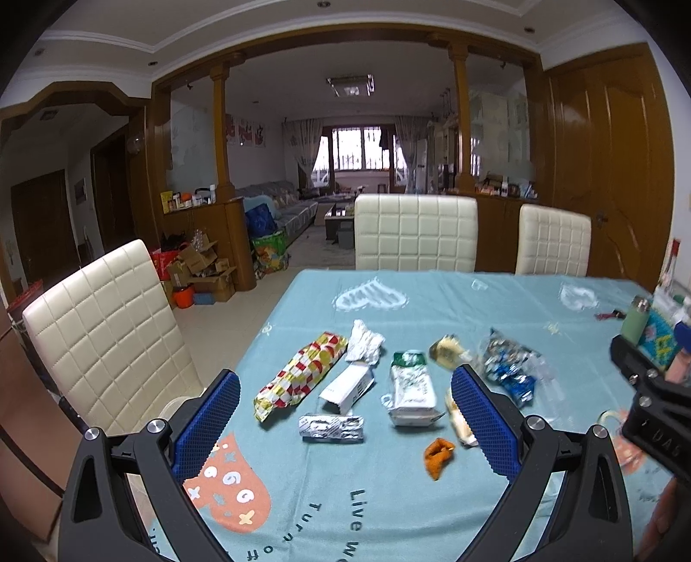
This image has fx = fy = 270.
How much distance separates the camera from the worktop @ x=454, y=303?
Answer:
The worktop @ x=454, y=303 sits about 56.2 cm away.
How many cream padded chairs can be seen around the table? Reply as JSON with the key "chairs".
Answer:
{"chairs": 3}
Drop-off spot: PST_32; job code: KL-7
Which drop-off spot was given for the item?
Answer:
PST_32
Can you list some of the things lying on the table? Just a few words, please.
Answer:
Patterned wrapper, white box, foil packet, orange cloth
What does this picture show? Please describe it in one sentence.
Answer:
A dining table with a light blue cloth holds assorted packets and wrappers, with cream chairs around it and a living room in the background.
